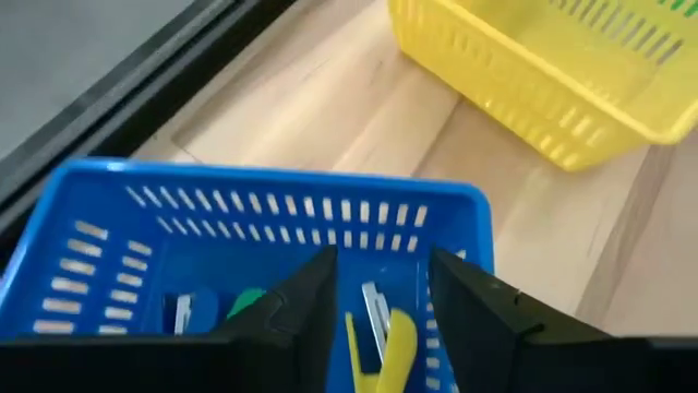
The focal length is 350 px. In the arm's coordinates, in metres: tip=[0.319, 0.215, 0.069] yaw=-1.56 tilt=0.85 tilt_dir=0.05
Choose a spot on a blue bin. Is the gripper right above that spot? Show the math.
Blue bin: at (146, 230)
Going straight down, the gripper lands at: (380, 306)
Error right in the picture ≈ -0.114 m
Error up in the picture ≈ 0.034 m
Picture right, in the arm's axes = (cos(yaw), sin(yaw)) = (cos(-1.56), sin(-1.56)) = (0.011, -1.000)
Picture up, in the arm's axes = (-sin(yaw), cos(yaw)) = (1.000, 0.011)
Move = error right * picture right + error up * picture up = -0.114 * (0.011, -1.000) + 0.034 * (1.000, 0.011) = (0.033, 0.114) m
New position = tip + move = (0.319, 0.215) + (0.033, 0.114) = (0.352, 0.329) m
Length of the move = sqrt(0.033^2 + 0.114^2) = 0.119 m
Lined up (within 0.02 m)? 0.119 >= 0.02, so no
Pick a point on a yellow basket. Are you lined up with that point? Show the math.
Yellow basket: at (575, 67)
Going straight down, the gripper lands at: (380, 306)
Error right in the picture ≈ 0.128 m
Error up in the picture ≈ 0.143 m
Picture right, in the arm's axes = (cos(yaw), sin(yaw)) = (cos(-1.56), sin(-1.56)) = (0.011, -1.000)
Picture up, in the arm's axes = (-sin(yaw), cos(yaw)) = (1.000, 0.011)
Move = error right * picture right + error up * picture up = 0.128 * (0.011, -1.000) + 0.143 * (1.000, 0.011) = (0.144, -0.126) m
New position = tip + move = (0.319, 0.215) + (0.144, -0.126) = (0.463, 0.089) m
Length of the move = sqrt(0.144^2 + (-0.126)^2) = 0.191 m
Lined up (within 0.02 m)? 0.191 >= 0.02, so no
